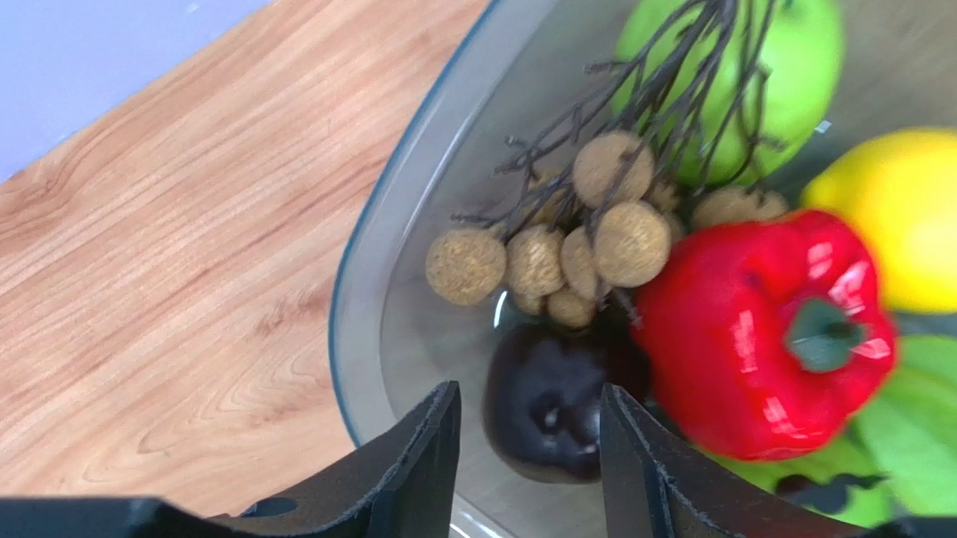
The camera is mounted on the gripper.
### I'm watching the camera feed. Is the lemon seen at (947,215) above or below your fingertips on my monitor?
Above.

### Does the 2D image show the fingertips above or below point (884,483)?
Above.

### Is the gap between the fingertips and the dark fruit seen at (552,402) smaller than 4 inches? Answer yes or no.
Yes.

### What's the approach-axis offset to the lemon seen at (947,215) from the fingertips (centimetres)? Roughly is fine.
About 7 centimetres.

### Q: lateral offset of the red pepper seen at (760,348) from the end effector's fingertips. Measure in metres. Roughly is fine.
0.06 metres right.

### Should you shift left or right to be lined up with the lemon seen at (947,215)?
Right.

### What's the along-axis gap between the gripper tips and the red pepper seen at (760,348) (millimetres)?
About 14 millimetres.

